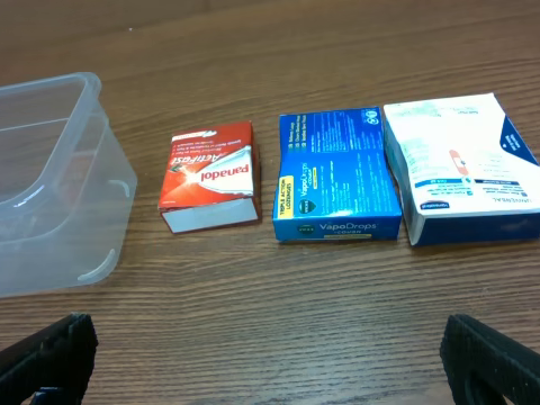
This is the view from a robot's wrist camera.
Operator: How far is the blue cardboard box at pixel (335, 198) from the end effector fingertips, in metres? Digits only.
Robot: 0.157
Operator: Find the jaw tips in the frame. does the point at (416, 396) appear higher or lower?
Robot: lower
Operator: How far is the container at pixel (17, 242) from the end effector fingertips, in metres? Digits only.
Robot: 0.188
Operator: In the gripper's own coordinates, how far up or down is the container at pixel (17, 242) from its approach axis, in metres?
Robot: down by 0.040
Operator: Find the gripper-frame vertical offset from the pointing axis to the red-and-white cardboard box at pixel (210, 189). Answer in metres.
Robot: down by 0.032
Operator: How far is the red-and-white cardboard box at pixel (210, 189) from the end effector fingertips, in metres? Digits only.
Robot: 0.181
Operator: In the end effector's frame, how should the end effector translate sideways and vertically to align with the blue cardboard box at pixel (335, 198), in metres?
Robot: right by 0.047, then down by 0.027
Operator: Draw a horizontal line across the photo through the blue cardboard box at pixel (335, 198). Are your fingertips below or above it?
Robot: below
